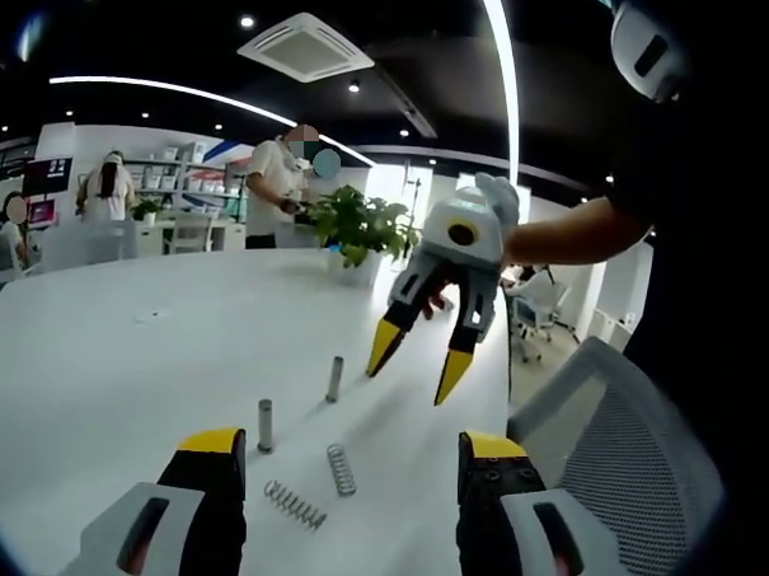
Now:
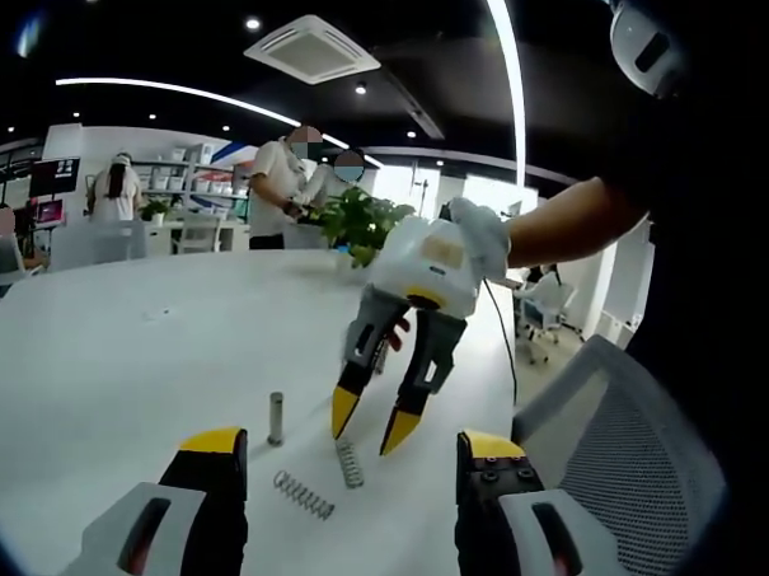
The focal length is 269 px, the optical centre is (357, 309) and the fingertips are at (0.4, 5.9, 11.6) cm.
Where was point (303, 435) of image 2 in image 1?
[294, 442]
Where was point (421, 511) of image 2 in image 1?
[418, 514]
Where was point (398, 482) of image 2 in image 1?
[393, 486]
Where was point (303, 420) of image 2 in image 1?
[294, 425]
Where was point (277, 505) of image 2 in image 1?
[268, 514]
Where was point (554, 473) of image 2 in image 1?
[552, 474]
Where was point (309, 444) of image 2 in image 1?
[300, 451]
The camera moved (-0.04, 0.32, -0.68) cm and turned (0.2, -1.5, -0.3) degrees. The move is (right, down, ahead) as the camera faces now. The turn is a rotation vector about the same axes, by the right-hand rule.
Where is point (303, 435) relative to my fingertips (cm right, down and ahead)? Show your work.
Same point in image 1: (294, 442)
Lens distortion: too large to triangulate
Depth ≈ 24.5 cm
Right of the camera ≈ -5.4 cm
Down from the camera ≈ 12.6 cm
Offset = (right, down, depth) − fingertips = (-5.4, 12.6, 24.5) − (0.4, 5.9, 11.6) = (-5.8, 6.7, 12.9) cm
If I closed now, would that point be between the fingertips? no
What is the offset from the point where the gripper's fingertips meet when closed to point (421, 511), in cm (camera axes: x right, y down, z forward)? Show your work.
Same point in image 1: (418, 514)
Lens distortion: too large to triangulate
Depth ≈ 17.4 cm
Right of the camera ≈ 5.4 cm
Down from the camera ≈ 16.9 cm
Offset = (right, down, depth) − fingertips = (5.4, 16.9, 17.4) − (0.4, 5.9, 11.6) = (5.0, 11.0, 5.8) cm
If I closed now, would that point be between the fingertips? no
